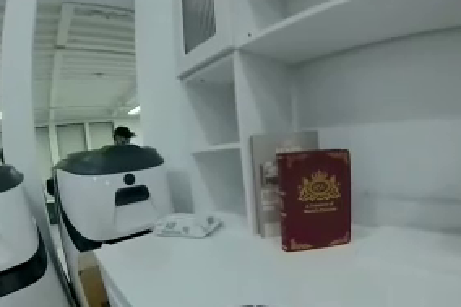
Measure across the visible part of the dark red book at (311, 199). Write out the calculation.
True size ≈ 16.2 cm
Edges: (279, 201), (349, 198)
Size in pixels = sqrt((349 - 279)^2 + (201 - 198)^2) = 70 px
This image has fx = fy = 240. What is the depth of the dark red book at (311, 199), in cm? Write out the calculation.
Distance from the camera = focal length * true size / size in pixels = 240 * 16.2 / 70 = 55.5 cm
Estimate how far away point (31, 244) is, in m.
0.826
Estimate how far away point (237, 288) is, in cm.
41.3
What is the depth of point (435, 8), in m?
0.358
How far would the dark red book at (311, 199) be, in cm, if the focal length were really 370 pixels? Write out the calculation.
Distance from the camera = focal length * true size / size in pixels = 370 * 16.2 / 70 = 85.6 cm
